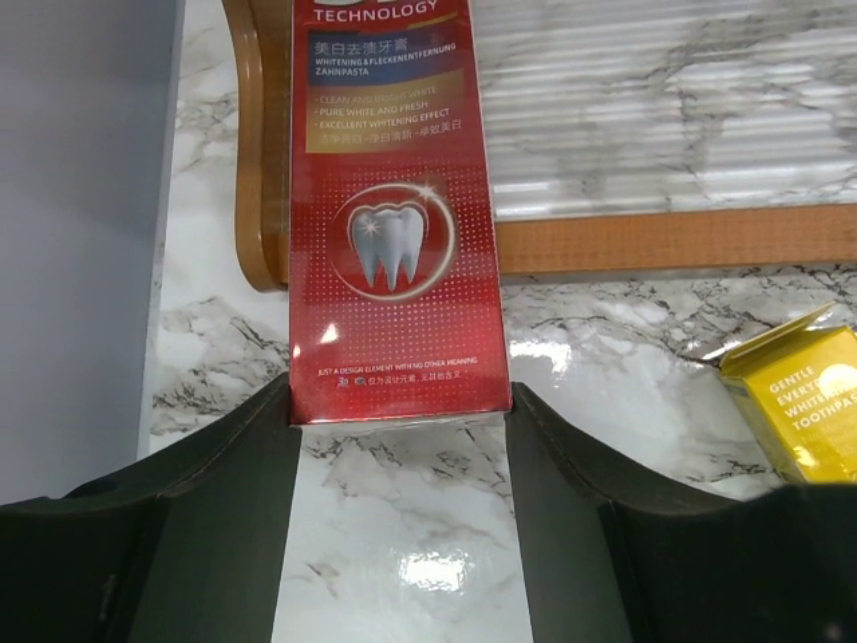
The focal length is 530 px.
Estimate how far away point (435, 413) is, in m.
0.13
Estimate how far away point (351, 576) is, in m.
0.22
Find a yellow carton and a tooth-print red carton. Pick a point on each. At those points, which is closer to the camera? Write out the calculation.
Yellow carton: at (790, 378), depth ≈ 16.7 cm
Tooth-print red carton: at (397, 324), depth ≈ 13.8 cm
Depths: 13.8 < 16.7
Closer: tooth-print red carton
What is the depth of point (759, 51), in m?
0.21
